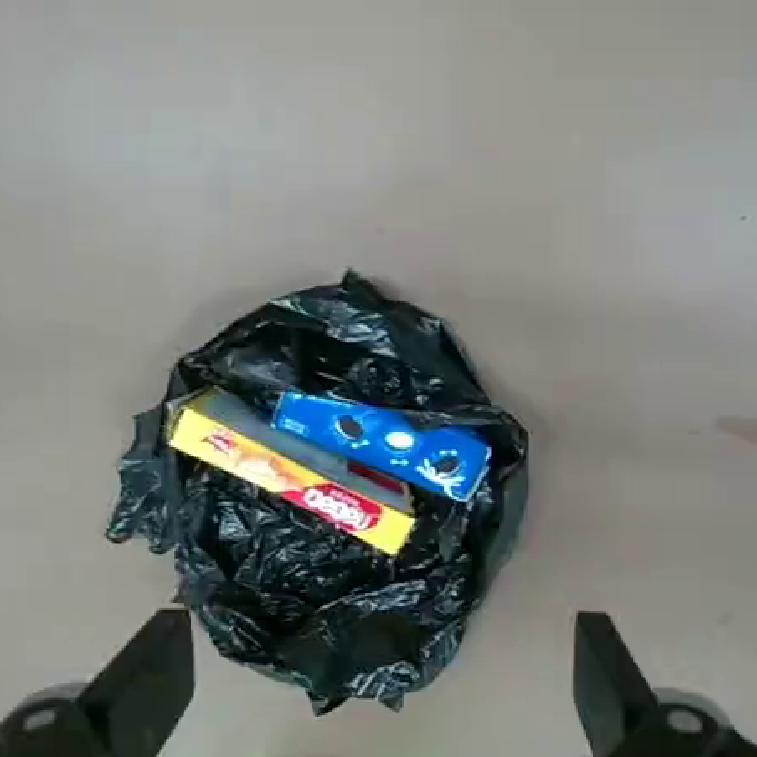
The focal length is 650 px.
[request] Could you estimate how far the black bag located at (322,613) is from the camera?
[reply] Approximately 62 centimetres.
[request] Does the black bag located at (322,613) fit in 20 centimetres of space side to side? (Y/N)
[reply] N.
